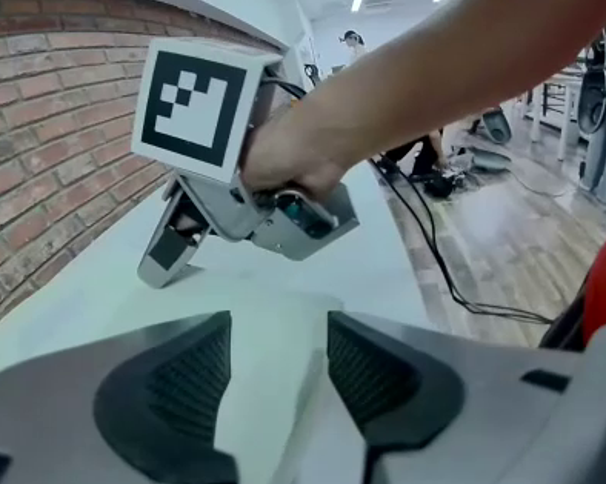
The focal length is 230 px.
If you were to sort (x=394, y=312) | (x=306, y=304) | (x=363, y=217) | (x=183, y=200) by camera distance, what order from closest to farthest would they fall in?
(x=183, y=200) < (x=394, y=312) < (x=306, y=304) < (x=363, y=217)

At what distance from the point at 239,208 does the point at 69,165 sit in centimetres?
61.8

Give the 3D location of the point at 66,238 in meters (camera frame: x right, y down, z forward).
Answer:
(-0.562, 0.018, 0.403)

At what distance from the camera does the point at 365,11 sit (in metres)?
3.36

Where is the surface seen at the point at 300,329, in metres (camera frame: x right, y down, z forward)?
(-0.001, 0.081, 0.212)

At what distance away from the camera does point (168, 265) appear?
0.535 feet

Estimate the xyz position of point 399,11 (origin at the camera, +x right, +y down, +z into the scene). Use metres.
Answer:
(2.143, -4.563, 3.210)

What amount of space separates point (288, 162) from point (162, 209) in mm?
489

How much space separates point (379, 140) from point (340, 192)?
0.200 feet

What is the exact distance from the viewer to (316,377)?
0.17 metres

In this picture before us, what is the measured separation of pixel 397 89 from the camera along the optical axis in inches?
4.41

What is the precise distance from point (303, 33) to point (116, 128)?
309.1 centimetres

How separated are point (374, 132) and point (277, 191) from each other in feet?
0.24

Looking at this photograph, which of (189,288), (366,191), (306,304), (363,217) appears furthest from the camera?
(366,191)

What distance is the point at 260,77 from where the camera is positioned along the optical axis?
3.63 inches

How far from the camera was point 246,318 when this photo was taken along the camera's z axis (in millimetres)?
232

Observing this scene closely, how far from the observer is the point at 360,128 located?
0.420 feet

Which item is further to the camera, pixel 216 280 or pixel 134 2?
pixel 134 2

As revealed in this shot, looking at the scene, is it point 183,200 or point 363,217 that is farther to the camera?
point 363,217

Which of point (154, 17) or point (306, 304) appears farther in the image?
point (154, 17)

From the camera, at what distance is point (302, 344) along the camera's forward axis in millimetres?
199

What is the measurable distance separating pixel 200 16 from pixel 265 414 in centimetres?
156.9

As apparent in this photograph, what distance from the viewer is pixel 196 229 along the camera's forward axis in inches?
6.04
